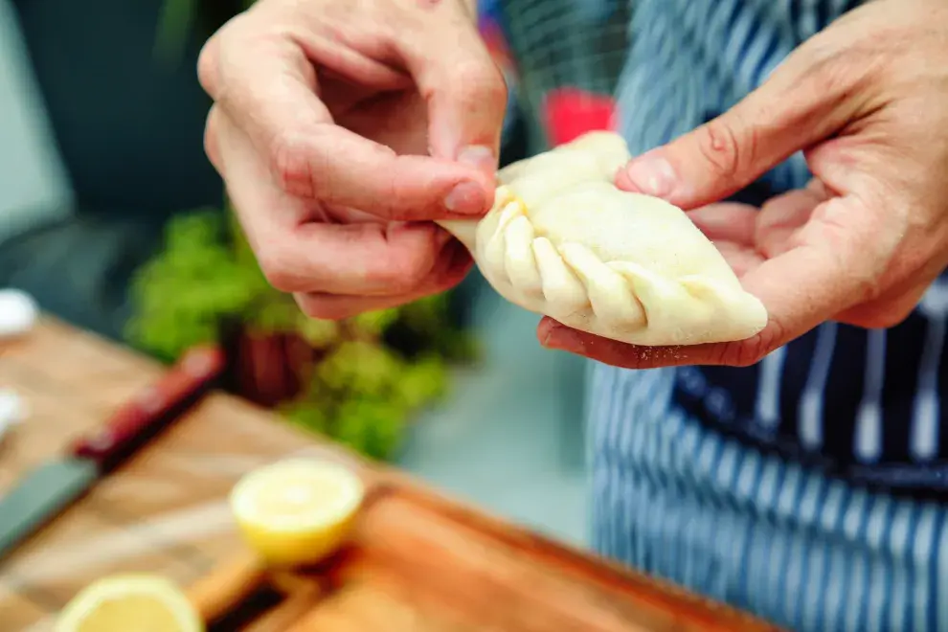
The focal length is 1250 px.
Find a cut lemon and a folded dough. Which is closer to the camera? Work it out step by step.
Cut lemon: pixel (296, 509), depth ~ 57.4 cm
Folded dough: pixel (606, 253), depth ~ 42.3 cm
Depths: 42.3 < 57.4
Answer: folded dough
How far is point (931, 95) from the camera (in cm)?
40.3
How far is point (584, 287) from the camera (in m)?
0.406
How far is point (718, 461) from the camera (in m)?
0.528
